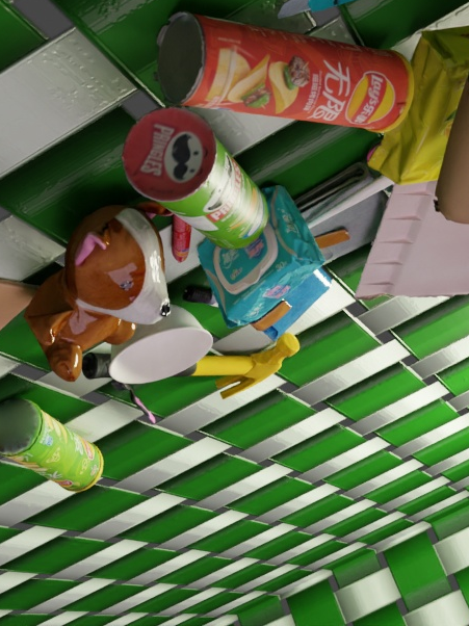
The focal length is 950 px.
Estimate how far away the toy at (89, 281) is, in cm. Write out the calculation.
Edge pixels: (77, 226), (76, 380)
Physical size ≈ 14.4 cm
Apparent size = √((77 - 76)² + (380 - 226)²) = 154 px
Depth = focal length · physical size / apparent size = 950 · 14.4 / 154 = 88.8 cm
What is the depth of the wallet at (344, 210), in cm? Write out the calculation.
Edge pixels: (308, 227), (391, 182)
Physical size ≈ 10.2 cm
Apparent size = √((391 - 308)² + (227 - 182)²) = 94 px
Depth = focal length · physical size / apparent size = 950 · 10.2 / 94 = 103.1 cm
